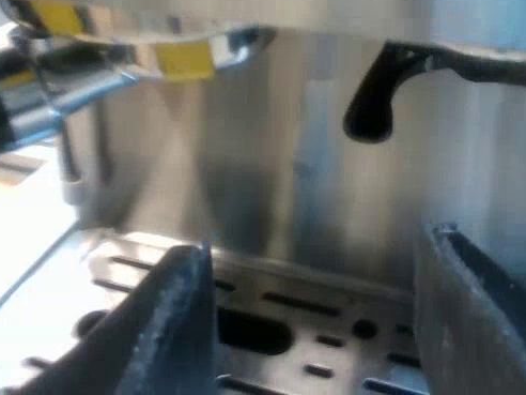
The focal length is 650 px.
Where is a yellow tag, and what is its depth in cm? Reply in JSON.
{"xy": [184, 62], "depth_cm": 18.0}
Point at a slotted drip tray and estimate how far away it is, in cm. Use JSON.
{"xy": [300, 331], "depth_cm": 27.6}
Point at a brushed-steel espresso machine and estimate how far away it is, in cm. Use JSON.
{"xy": [282, 140], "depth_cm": 27.6}
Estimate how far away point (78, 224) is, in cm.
34.6
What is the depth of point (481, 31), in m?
0.109
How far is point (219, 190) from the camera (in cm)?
30.1
